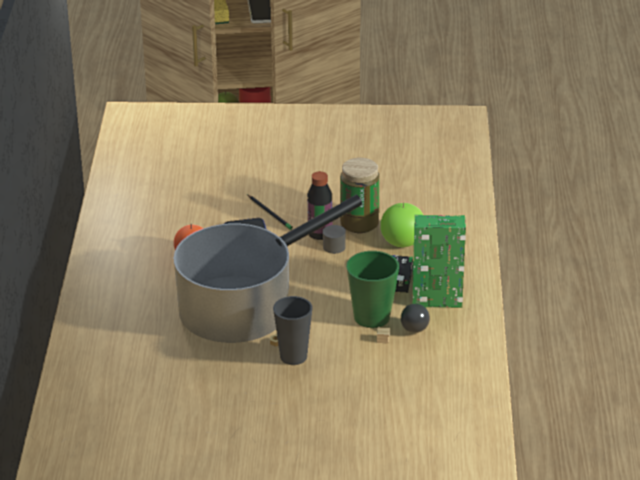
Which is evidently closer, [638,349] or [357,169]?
[357,169]

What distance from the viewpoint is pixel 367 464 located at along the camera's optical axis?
3000 millimetres

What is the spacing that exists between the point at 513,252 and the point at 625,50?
3.696 ft

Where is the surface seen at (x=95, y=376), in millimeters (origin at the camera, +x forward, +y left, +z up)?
(3187, 378, -230)

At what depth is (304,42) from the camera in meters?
4.961

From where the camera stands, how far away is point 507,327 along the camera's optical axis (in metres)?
4.538

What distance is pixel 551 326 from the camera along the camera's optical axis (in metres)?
4.540

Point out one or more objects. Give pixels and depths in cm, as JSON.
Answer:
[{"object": "box", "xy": [439, 260], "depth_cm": 328.0}, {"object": "cylinder", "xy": [334, 239], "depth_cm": 345.8}]

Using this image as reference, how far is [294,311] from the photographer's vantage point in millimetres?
3206

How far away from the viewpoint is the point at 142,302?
335.8 cm

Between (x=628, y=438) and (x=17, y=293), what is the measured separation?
5.055 feet

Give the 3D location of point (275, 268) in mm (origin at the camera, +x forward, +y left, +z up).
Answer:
(3362, 79, -51)

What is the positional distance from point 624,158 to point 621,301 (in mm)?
659

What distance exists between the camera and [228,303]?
126.34 inches

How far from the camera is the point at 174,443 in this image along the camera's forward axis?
119.86 inches

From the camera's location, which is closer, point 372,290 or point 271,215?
point 372,290

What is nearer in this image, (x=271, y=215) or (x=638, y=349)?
(x=271, y=215)

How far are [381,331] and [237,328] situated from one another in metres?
0.247
